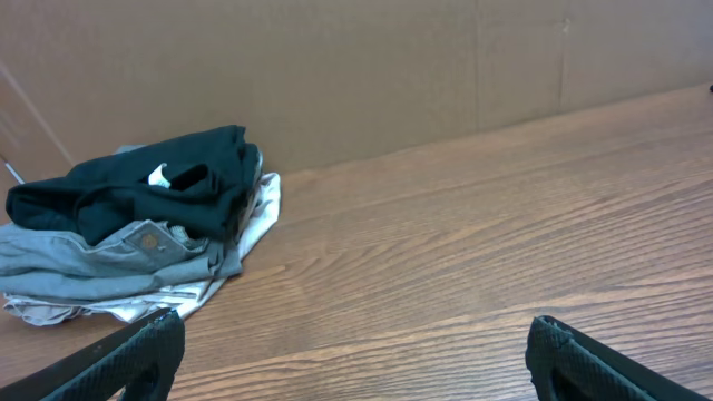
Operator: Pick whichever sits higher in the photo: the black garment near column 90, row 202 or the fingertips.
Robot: the black garment near column 90, row 202
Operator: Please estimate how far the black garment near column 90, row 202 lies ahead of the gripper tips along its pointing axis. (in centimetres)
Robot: 27.0
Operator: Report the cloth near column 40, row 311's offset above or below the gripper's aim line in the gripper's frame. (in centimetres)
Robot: 19.0 down
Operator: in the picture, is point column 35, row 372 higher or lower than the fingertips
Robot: lower
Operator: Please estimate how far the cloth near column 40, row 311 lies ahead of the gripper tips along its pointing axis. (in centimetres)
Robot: 20.8
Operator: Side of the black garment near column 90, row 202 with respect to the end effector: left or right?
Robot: left
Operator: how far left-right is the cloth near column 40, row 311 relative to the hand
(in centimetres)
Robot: 32.5 to the left
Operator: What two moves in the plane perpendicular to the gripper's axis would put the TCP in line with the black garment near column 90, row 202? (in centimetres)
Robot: 28.4 to the left and 9.6 down
